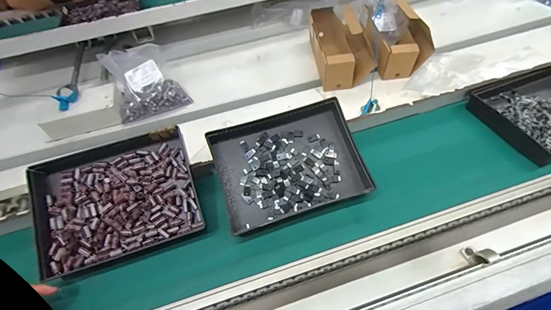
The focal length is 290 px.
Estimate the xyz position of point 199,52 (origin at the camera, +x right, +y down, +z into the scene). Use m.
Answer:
(-0.251, -0.341, 0.974)

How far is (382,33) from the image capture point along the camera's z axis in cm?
83.6

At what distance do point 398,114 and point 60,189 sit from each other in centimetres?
57.8

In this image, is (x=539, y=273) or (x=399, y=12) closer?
(x=539, y=273)

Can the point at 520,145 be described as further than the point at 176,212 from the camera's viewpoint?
Yes

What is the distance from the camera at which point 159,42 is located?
1020mm

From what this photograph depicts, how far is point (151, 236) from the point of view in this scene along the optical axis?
1.407ft

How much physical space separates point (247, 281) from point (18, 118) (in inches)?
32.89

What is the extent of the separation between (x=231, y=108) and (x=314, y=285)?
0.49m

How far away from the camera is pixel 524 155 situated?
0.49 m

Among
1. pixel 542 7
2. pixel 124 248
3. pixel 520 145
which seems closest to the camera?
pixel 124 248

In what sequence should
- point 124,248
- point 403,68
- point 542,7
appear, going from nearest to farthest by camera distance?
point 124,248 < point 403,68 < point 542,7

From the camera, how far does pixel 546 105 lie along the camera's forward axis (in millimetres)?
544

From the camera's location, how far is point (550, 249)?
0.40 m

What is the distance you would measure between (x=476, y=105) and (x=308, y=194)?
376 mm

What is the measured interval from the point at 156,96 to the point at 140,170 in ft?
1.23

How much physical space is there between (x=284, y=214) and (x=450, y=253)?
1.022ft

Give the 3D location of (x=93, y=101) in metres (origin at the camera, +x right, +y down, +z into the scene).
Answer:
(-0.472, -0.138, 0.759)

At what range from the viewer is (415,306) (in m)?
0.37

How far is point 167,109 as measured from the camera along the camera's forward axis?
0.79m

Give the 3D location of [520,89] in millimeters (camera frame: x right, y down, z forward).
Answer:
(489, -131, 585)

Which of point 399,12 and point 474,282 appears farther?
point 399,12

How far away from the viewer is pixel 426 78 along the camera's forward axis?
2.519ft
